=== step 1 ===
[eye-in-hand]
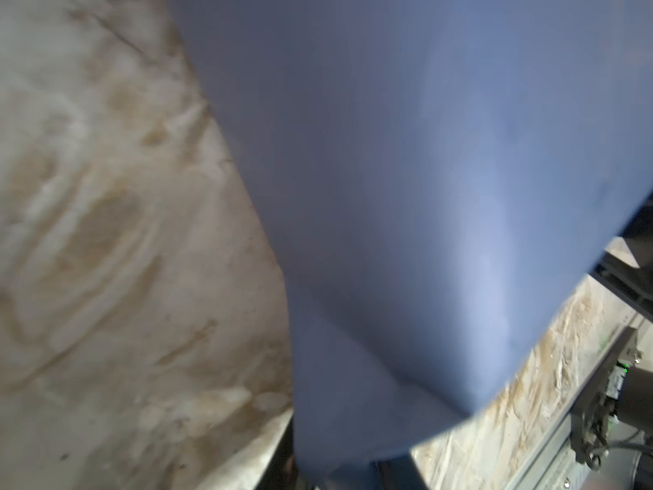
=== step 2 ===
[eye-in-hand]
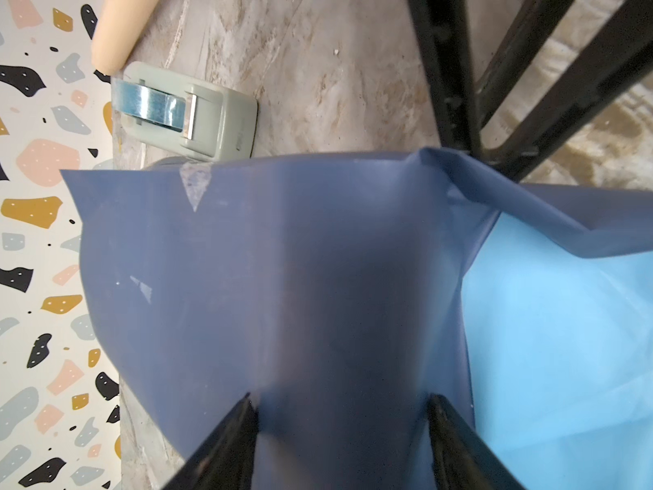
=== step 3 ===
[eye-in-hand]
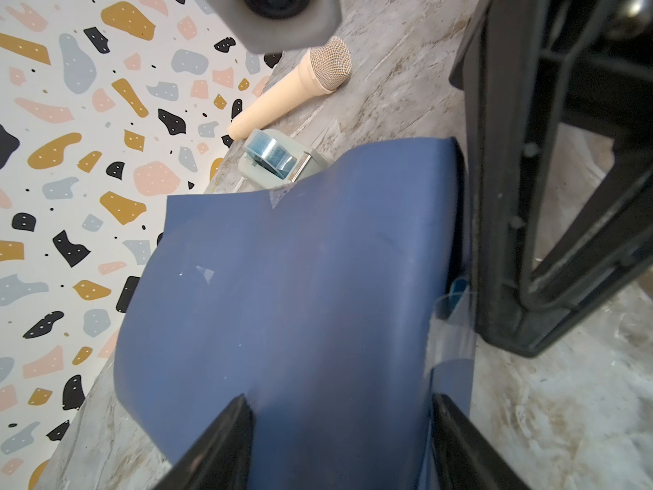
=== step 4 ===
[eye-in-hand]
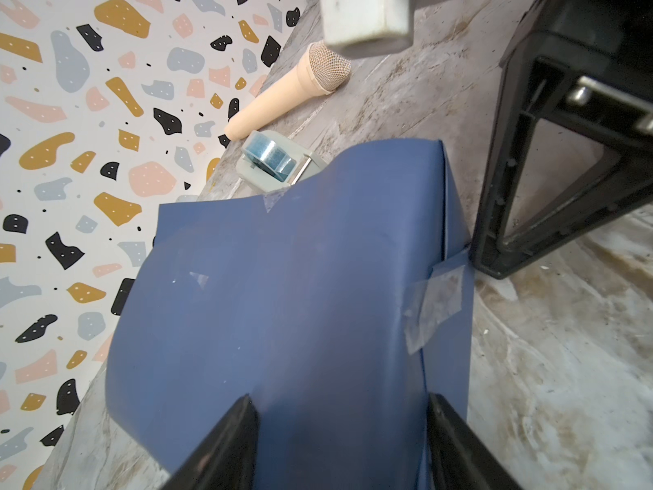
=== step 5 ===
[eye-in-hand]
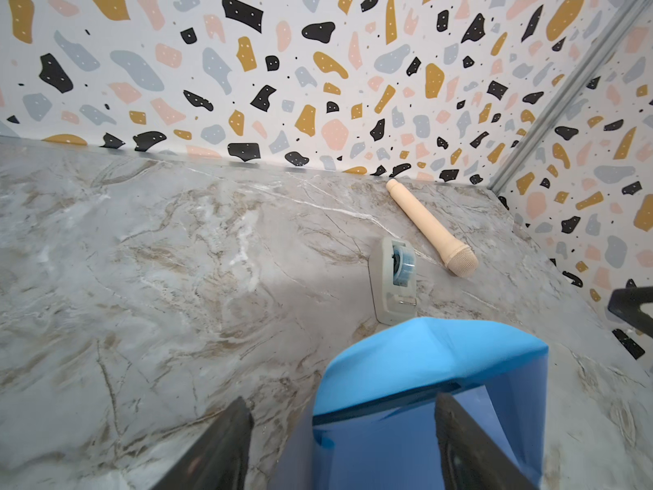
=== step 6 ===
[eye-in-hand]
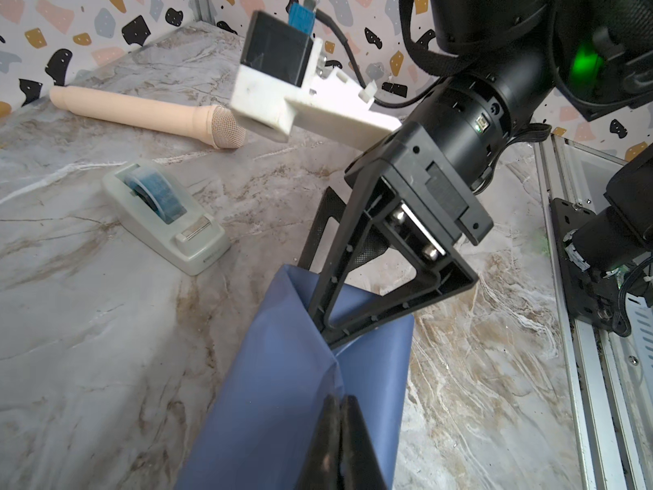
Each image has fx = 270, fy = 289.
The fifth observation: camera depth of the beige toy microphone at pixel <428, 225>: 19.3 inches.
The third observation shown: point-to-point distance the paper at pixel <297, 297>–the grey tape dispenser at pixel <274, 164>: 6.9 inches.
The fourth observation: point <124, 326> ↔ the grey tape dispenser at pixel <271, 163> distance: 6.2 inches.
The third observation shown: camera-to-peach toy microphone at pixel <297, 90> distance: 13.8 inches.
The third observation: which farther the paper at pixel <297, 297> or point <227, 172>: Point <227, 172>.
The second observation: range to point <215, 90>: 7.5 inches.
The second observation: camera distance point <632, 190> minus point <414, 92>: -1.9 inches.
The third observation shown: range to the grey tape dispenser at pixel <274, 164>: 10.0 inches.
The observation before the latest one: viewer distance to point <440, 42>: 19.1 inches.
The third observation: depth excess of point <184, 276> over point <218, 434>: 3.9 inches.
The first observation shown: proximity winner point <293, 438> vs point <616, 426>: Point <293, 438>.
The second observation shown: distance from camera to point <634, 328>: 3.2 inches.
